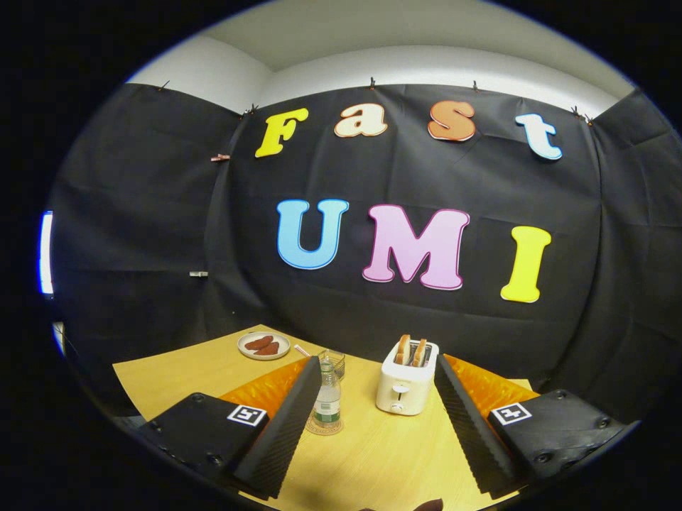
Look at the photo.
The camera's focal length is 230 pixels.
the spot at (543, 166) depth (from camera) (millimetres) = 550
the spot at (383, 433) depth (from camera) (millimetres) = 365
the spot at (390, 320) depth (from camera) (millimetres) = 784
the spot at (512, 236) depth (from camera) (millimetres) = 618
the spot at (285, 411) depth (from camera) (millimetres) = 76
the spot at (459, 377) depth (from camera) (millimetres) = 96
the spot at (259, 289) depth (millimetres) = 1044
